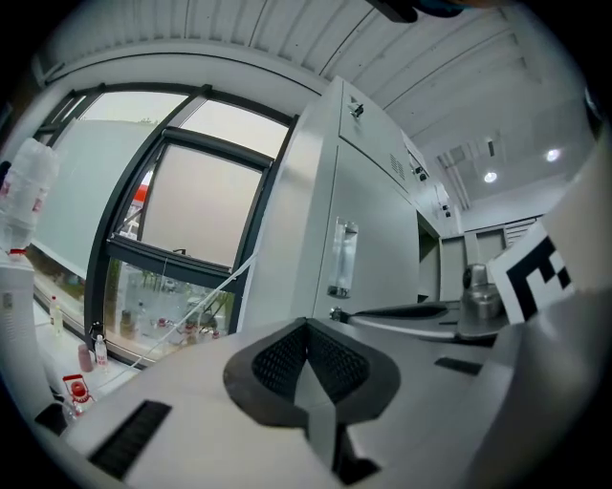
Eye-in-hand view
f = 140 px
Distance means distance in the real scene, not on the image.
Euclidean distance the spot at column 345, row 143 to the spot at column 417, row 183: 347 mm
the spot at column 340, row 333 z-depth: 79 mm
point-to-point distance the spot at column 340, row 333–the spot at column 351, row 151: 304 mm
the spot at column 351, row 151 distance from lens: 249 mm
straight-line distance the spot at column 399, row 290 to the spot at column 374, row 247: 112 mm
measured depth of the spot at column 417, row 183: 404 mm
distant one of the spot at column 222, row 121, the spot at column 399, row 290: the spot at column 222, row 121
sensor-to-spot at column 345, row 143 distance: 245 mm
